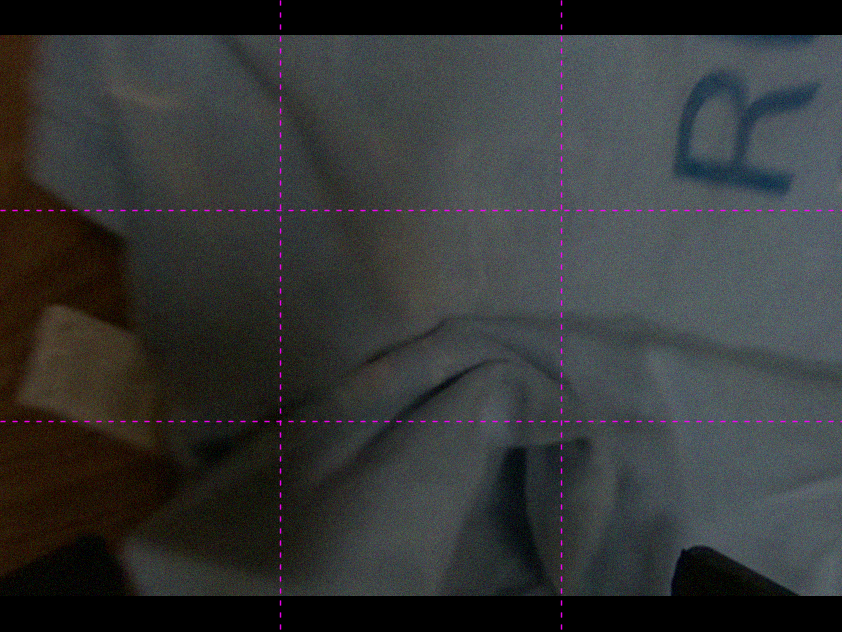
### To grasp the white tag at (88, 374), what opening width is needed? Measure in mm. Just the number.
34

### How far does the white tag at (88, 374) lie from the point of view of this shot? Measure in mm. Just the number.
149

